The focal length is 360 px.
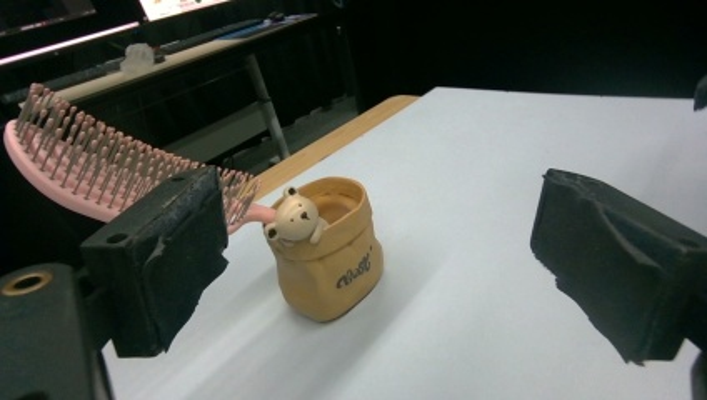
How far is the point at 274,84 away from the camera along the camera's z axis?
2268mm

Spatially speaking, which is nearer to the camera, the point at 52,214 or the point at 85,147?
the point at 85,147

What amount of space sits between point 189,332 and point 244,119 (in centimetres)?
168.1

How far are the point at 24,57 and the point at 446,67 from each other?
4.706ft

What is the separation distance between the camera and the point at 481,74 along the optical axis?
1224mm

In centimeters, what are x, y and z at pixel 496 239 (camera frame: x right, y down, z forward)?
(11.9, 3.3, 30.3)

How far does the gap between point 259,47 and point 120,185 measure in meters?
1.101

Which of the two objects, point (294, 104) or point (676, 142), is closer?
point (676, 142)

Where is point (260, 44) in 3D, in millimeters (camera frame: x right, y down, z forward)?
(-297, -502, 1158)

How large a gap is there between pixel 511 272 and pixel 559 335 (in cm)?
5.7

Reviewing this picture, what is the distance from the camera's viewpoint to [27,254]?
1.377m

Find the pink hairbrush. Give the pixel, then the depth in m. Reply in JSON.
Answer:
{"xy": [90, 162], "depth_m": 0.179}

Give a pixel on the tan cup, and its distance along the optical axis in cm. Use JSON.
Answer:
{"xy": [329, 249], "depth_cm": 23.7}

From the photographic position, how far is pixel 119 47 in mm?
1354

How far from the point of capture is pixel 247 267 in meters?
0.341

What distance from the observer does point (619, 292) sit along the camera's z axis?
7.2cm

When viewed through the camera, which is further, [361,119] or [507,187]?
[361,119]

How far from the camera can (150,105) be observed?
156.9cm

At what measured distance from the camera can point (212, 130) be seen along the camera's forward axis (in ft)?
5.724
